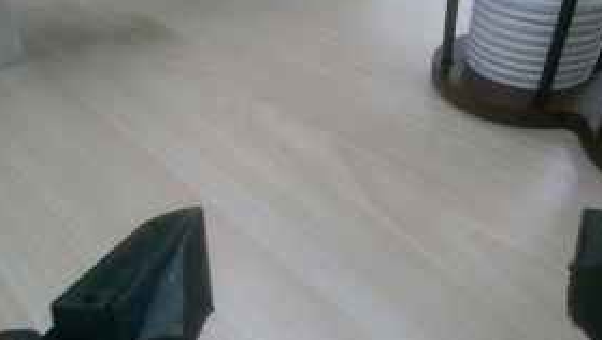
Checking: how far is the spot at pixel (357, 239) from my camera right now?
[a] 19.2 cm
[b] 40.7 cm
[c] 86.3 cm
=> a
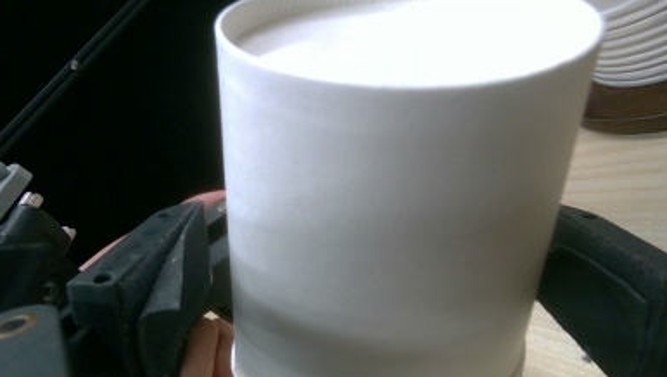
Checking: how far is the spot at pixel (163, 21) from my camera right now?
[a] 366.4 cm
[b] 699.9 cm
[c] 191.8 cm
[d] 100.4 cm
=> d
